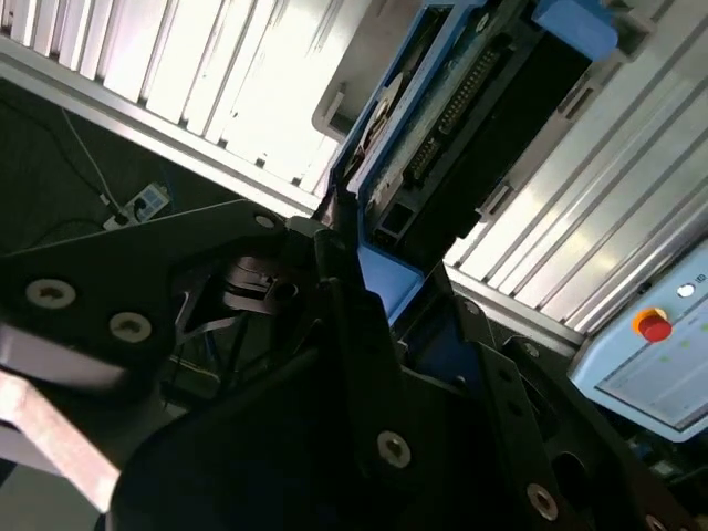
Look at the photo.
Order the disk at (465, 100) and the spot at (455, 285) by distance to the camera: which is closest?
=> The disk at (465, 100) is nearer the lens.
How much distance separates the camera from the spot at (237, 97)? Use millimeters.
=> Maybe 406 millimeters.
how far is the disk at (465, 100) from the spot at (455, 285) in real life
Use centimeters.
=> Best guess: 41.8 centimeters.
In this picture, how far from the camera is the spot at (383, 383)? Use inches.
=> Close to 2.9 inches.
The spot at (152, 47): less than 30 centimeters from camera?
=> no
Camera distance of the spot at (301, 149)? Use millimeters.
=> Estimated at 430 millimeters.
